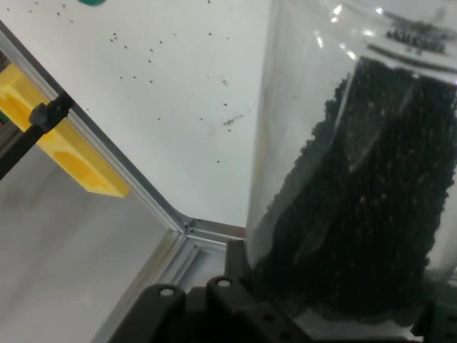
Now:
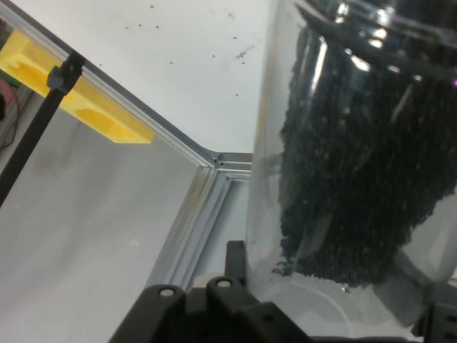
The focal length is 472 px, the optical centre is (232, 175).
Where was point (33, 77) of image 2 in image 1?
[17, 110]
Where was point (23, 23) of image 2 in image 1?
[19, 58]
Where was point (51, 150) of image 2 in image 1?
[21, 189]
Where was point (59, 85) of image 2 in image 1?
[41, 123]
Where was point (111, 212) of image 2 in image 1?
[68, 263]
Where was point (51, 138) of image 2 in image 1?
[24, 177]
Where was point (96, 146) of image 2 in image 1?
[68, 193]
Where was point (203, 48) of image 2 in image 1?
[193, 109]
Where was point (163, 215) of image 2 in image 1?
[121, 275]
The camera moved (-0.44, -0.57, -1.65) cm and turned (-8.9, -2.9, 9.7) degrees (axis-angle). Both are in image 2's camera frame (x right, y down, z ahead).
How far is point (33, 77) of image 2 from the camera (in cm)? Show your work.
Match in image 1: (17, 110)
Lens distortion: small
Corrected for the turn = (17, 110) rotated by (8.9, 2.9, -9.7) degrees = (26, 72)
Parallax in x = 26 - 33 = -7 px, too small to triangulate
Depth ≈ 90.6 cm
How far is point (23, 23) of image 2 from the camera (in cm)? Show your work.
Match in image 1: (19, 58)
Lens distortion: small
Corrected for the turn = (19, 58) rotated by (8.9, 2.9, -9.7) degrees = (15, 18)
Parallax in x = 15 - 23 = -8 px, too small to triangulate
Depth ≈ 74.0 cm
